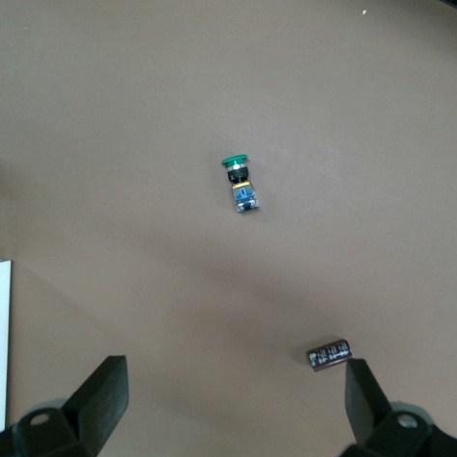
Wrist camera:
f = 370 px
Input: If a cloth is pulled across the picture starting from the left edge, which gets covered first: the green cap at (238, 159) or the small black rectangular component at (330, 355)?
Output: the green cap
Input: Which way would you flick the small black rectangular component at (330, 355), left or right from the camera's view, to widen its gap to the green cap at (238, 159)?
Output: right
